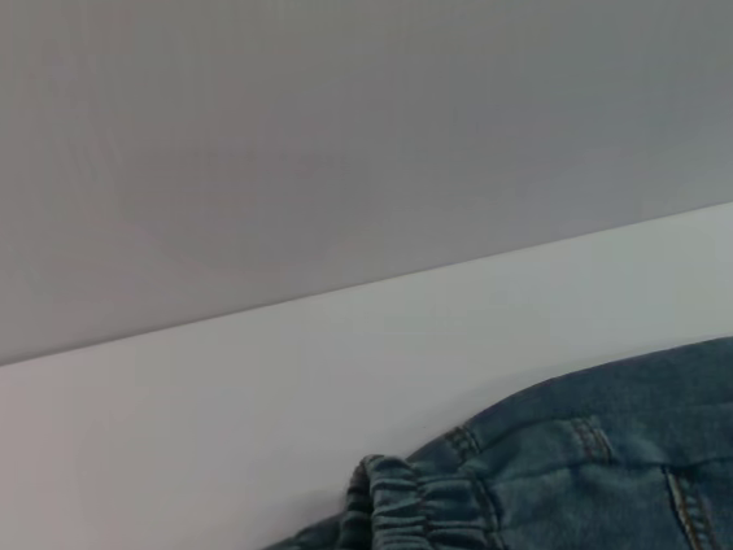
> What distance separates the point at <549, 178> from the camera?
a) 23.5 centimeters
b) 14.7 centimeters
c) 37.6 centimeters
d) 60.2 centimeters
c) 37.6 centimeters
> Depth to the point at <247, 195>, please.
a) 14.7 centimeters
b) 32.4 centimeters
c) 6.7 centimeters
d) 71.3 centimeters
b) 32.4 centimeters
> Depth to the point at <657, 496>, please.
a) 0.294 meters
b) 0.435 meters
a) 0.294 meters
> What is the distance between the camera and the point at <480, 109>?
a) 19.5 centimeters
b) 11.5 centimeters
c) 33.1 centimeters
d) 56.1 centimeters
c) 33.1 centimeters
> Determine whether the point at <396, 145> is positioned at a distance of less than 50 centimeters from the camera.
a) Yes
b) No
a) Yes
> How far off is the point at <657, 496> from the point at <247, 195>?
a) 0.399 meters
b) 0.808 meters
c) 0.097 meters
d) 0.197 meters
d) 0.197 meters
